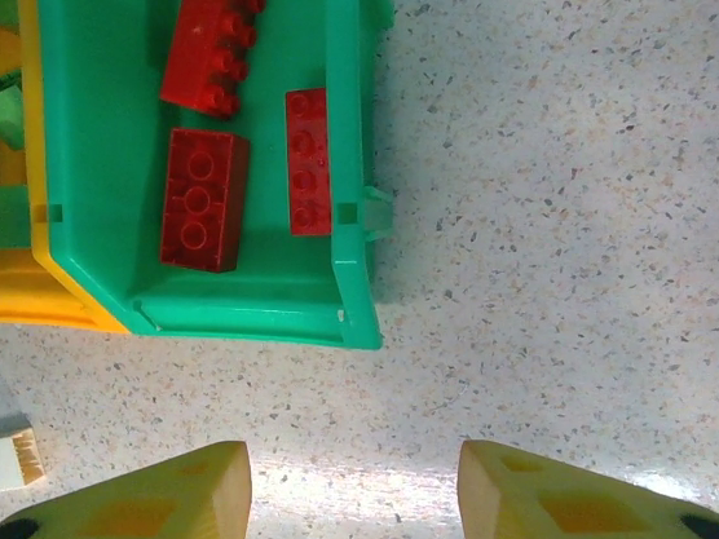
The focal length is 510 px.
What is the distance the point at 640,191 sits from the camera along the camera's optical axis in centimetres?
21.4

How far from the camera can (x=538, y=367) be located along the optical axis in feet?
0.751

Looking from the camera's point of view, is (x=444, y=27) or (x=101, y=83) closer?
(x=101, y=83)

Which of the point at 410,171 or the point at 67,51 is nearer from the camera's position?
the point at 67,51

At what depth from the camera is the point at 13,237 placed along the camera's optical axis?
24.7cm

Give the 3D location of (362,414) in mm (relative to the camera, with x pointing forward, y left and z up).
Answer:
(250, -2, -72)

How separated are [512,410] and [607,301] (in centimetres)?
6.4

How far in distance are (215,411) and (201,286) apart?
79 millimetres

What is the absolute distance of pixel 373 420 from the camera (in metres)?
0.249

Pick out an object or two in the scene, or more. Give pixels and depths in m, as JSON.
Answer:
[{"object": "cream brick", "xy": [4, 459], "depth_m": 0.288}]

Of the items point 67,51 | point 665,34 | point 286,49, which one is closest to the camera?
point 67,51

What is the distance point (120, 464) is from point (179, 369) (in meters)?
0.073

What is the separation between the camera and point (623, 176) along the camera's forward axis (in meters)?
0.215

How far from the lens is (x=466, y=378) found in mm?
237

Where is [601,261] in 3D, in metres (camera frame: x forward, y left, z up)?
(0.219, -0.104, 0.003)

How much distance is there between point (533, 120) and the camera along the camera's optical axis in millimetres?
221

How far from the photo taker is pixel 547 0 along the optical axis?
216mm

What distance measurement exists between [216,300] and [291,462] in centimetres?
10.3
